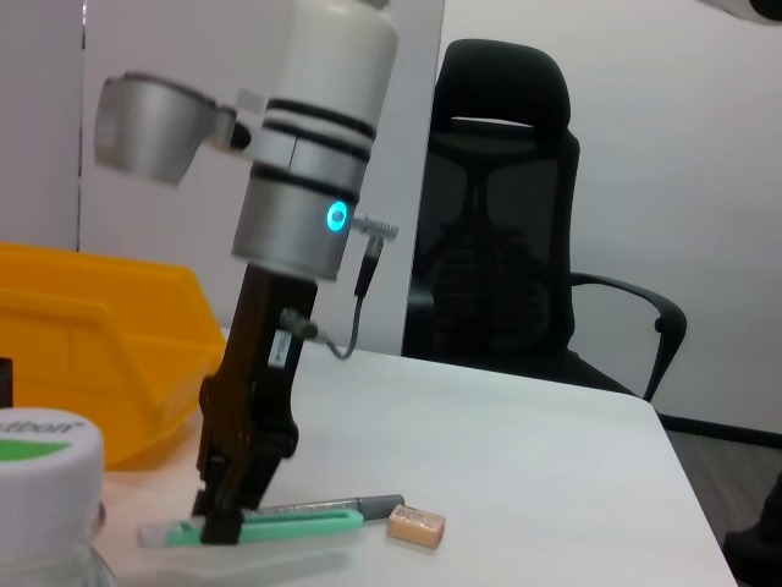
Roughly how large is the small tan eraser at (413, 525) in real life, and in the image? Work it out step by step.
Physical size ≈ 3.4 cm
Edge pixels: (388, 518), (443, 534)
Size in the image = √((443 − 388)² + (534 − 518)²) = 57 px
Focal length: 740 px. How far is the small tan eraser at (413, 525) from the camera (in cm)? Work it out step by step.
Depth = focal length × physical size / size in the image = 740 × 3.4 / 57 = 44.1 cm
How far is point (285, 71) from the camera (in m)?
0.363
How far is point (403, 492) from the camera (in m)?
0.519
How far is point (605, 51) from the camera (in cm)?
224.7
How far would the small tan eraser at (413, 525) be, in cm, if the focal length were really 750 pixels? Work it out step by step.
Depth = focal length × physical size / size in the image = 750 × 3.4 / 57 = 44.7 cm
